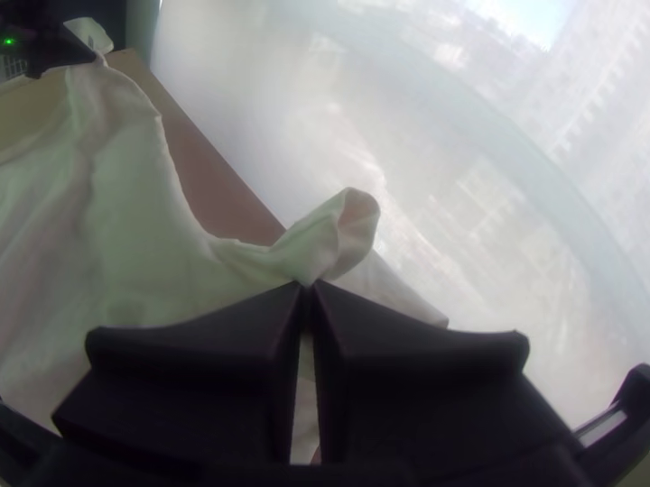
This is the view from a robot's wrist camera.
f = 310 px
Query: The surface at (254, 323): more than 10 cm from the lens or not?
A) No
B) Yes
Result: A
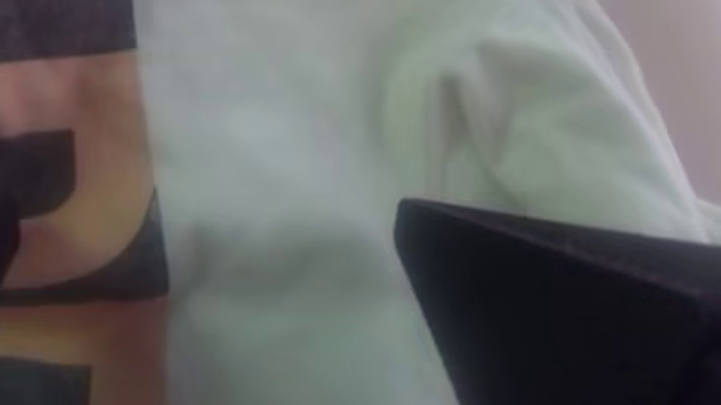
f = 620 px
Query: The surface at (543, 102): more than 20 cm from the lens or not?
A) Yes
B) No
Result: B
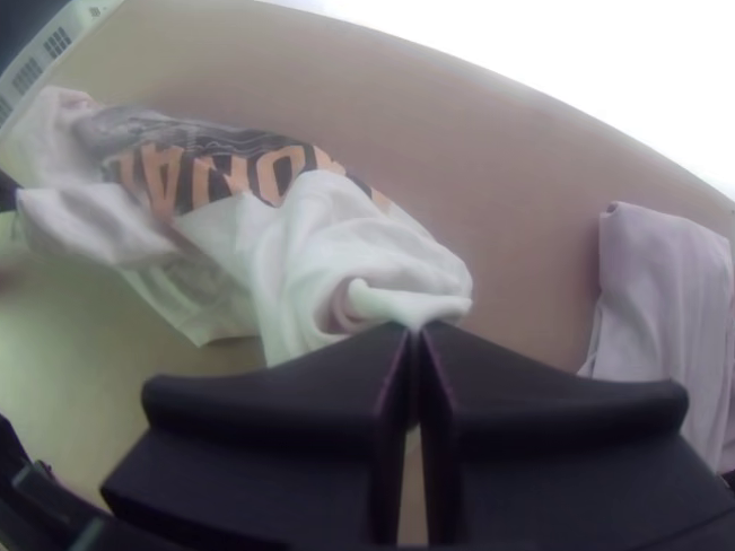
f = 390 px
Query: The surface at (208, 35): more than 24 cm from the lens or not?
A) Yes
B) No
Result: A
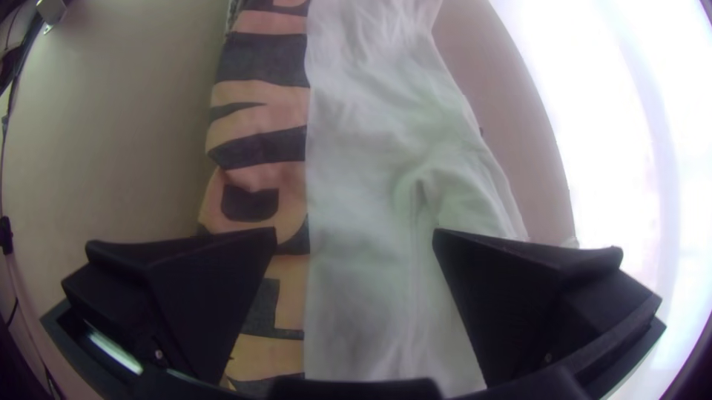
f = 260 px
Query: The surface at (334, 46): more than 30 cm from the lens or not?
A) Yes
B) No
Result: B
